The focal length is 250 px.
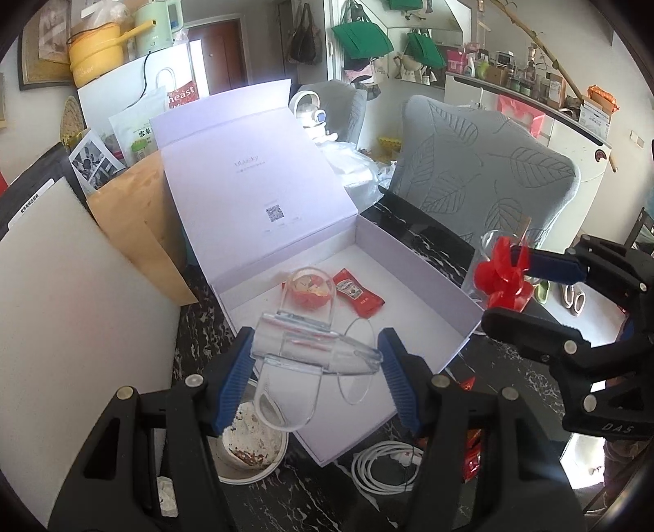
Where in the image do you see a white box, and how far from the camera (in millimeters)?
[429,282], 283 millimeters

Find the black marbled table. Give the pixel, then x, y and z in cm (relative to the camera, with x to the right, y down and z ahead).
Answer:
(429, 242), at (18.6, -3.5, 39.0)

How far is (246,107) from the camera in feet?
1.063

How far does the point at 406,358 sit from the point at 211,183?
1.004 feet

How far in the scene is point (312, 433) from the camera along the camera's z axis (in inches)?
8.08

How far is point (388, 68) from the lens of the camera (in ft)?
5.627

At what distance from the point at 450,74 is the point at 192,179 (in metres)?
1.778

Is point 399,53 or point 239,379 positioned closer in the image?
point 239,379

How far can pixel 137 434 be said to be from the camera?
0.147ft

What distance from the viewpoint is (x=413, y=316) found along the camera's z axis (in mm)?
291

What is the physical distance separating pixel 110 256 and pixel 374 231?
33.8cm

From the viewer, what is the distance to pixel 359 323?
0.949ft

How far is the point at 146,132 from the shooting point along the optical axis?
0.453m

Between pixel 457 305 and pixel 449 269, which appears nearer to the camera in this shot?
pixel 457 305

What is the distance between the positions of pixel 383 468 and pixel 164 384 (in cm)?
25.4

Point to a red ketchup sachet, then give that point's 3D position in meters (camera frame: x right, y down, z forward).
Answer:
(358, 293), at (0.050, 0.037, 0.310)

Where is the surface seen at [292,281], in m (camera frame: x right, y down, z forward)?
(-0.033, 0.024, 0.326)

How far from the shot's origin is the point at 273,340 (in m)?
0.098

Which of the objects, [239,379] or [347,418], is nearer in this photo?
[239,379]

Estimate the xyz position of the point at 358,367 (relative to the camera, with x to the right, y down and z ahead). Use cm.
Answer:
(1.7, 4.5, 10.2)
